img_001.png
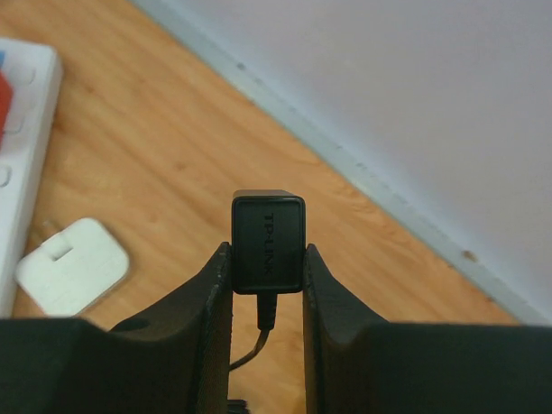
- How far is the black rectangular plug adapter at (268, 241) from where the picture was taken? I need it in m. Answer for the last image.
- 0.133 metres or so.
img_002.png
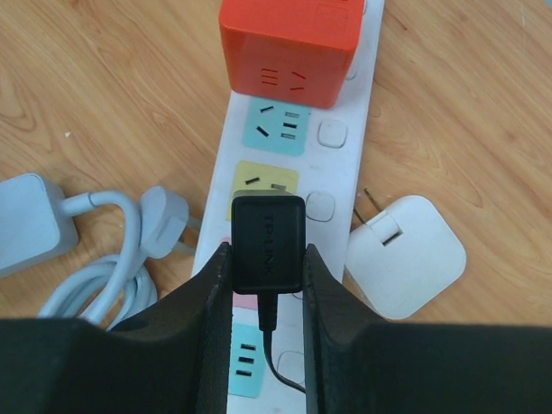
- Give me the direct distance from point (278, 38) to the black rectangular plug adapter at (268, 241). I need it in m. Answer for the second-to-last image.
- Close to 0.269 metres.
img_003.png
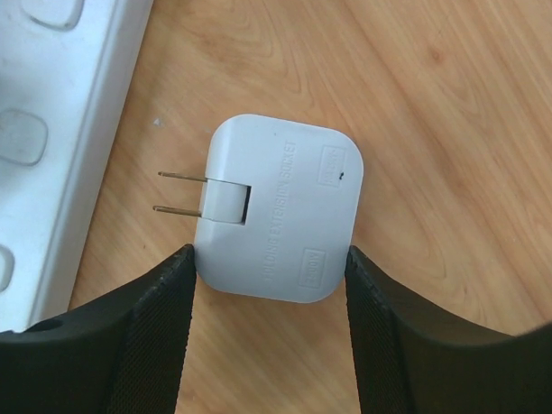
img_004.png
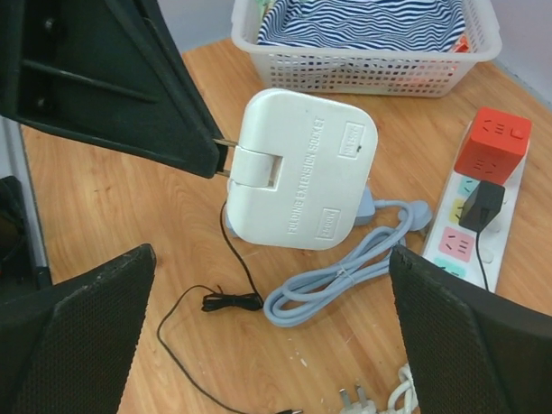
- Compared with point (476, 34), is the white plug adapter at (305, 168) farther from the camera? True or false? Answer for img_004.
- False.
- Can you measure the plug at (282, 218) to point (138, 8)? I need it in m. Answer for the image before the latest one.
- My estimate is 0.084 metres.
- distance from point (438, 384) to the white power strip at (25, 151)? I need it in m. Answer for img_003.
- approx 0.125 metres
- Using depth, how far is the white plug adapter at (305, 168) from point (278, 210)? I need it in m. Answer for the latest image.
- Approximately 0.021 metres.
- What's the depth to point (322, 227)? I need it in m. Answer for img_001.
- The camera is 0.365 metres from point (322, 227).
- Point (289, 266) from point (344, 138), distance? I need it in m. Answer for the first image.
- Looks like 0.283 metres.
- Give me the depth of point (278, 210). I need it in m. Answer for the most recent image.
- I'd say 0.160 metres.
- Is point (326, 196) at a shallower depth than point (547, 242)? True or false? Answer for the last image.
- True.
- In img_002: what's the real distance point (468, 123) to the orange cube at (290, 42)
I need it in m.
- approx 0.155 metres
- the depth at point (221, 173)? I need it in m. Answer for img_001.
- Depth: 0.353 metres.
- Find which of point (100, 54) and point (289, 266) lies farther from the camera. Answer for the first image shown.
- The more distant is point (100, 54).
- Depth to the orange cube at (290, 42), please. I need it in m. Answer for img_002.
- Maybe 0.160 metres.
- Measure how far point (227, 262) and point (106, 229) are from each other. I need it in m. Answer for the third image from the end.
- approx 0.134 metres
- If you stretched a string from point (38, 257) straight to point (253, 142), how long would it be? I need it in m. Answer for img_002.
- ~0.126 metres
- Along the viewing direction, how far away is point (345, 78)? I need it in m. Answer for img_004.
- 0.540 metres, roughly.
